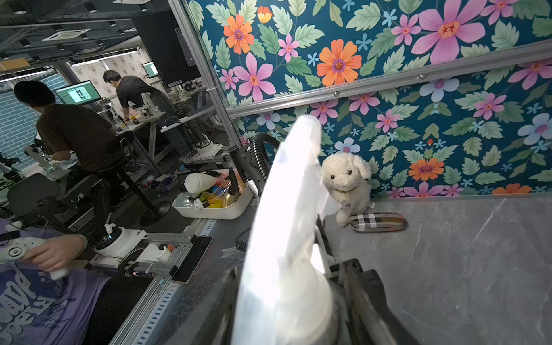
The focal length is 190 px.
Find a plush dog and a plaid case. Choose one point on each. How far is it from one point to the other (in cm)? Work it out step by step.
Plush dog: at (346, 170), depth ≈ 57.7 cm
Plaid case: at (376, 222), depth ≈ 60.5 cm
Gap across the image ≈ 18.3 cm
Depth gap = 60.5 − 57.7 = 2.8 cm
Straight-line distance = √(gap across the image² + depth gap²) = √(18.3² + 2.8²) = 18.5 cm
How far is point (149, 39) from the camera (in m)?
0.645
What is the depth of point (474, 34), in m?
0.432
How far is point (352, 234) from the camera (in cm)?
63.1
